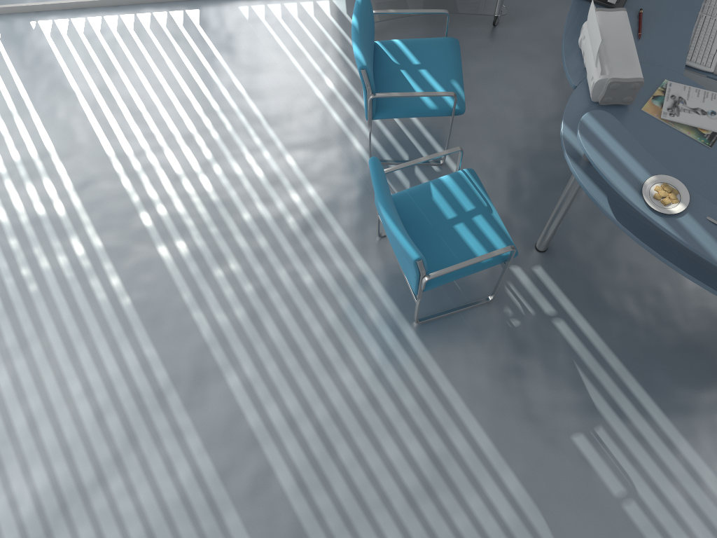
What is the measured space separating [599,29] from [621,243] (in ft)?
3.81

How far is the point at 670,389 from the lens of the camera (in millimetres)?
2769

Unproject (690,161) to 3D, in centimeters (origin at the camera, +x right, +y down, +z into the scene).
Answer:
(127, -41, 238)

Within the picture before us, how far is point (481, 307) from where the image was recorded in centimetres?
295

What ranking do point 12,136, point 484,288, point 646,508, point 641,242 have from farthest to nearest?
1. point 12,136
2. point 484,288
3. point 646,508
4. point 641,242

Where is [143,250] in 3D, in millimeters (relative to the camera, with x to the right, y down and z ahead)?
(-1075, -93, 3111)

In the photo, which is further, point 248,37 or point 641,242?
point 248,37

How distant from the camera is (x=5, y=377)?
284 cm

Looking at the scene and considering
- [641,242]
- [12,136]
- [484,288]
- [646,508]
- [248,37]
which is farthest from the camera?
[248,37]

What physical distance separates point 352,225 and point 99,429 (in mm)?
1505

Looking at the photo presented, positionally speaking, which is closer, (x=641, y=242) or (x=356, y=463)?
(x=641, y=242)

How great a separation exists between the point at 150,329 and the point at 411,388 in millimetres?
1251

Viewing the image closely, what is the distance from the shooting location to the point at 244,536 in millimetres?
2541

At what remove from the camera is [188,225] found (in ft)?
10.4

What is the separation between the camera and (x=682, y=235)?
82.1 inches

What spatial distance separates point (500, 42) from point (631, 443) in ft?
7.65

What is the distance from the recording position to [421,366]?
2.83 metres

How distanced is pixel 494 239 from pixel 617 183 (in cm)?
60

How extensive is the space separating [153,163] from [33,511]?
1.76m

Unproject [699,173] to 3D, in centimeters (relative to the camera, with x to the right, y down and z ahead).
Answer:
(129, -36, 235)

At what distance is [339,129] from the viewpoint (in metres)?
3.41

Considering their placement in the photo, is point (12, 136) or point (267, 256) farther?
point (12, 136)

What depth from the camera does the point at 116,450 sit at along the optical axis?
2.70m
